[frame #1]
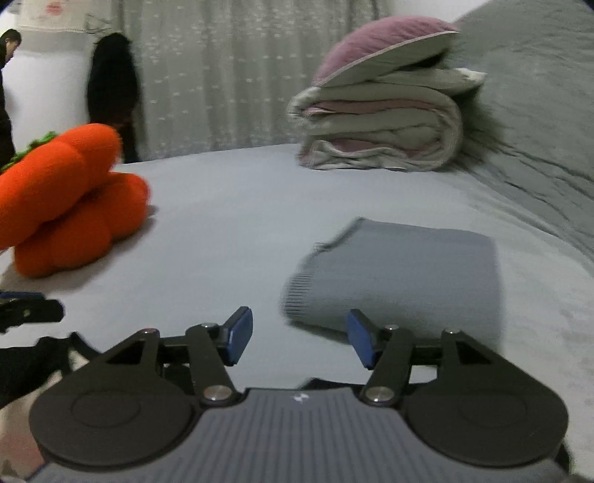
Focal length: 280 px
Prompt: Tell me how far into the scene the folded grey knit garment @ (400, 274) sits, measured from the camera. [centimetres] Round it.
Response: 23 cm.

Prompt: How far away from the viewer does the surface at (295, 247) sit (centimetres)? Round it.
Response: 39 cm.

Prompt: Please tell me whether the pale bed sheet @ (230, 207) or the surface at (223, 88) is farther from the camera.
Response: The surface at (223, 88).

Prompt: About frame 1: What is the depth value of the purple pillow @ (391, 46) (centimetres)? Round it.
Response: 51 cm.

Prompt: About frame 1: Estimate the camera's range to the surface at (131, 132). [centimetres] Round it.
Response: 209 cm.

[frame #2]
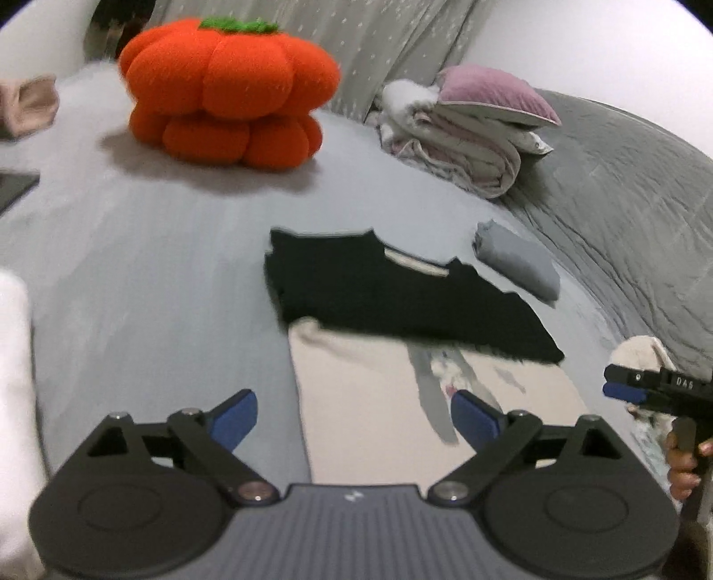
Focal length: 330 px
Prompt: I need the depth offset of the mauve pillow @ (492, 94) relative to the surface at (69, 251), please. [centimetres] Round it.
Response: 60 cm.

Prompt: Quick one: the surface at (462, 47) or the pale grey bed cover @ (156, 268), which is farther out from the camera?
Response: The surface at (462, 47).

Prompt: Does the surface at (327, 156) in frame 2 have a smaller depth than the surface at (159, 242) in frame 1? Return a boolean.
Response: False

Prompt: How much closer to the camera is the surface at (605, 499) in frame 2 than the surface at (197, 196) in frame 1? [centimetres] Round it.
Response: 60 cm.

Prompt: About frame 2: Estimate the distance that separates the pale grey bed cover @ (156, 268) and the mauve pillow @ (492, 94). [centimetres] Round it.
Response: 106 cm.

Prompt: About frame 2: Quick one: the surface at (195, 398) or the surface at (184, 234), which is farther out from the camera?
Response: The surface at (184, 234).

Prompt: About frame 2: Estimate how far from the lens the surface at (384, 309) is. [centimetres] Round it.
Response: 32 cm.

